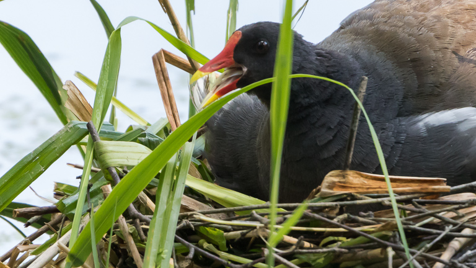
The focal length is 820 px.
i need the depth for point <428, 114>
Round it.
18 inches
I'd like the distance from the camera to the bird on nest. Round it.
19 inches
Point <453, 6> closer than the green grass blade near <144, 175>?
no
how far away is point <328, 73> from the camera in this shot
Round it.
19 inches
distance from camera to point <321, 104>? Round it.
18 inches
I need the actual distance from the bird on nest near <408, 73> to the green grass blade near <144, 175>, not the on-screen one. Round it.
7 inches
